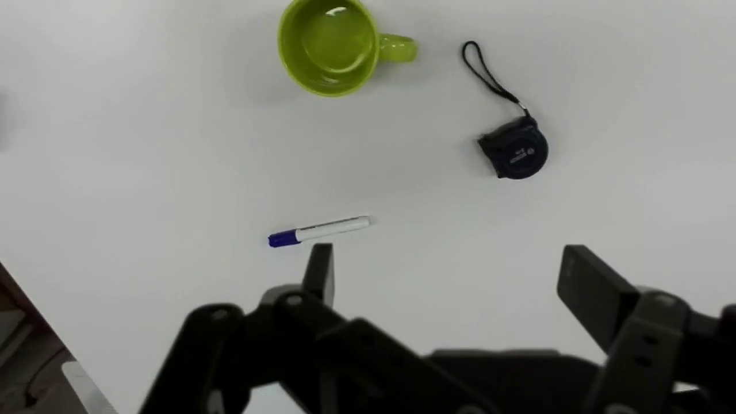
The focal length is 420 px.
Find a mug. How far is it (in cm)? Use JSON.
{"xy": [333, 46], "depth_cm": 43.4}
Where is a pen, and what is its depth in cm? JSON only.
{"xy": [287, 237], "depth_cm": 54.7}
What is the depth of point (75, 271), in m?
0.591
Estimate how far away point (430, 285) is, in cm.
59.1
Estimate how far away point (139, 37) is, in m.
0.449
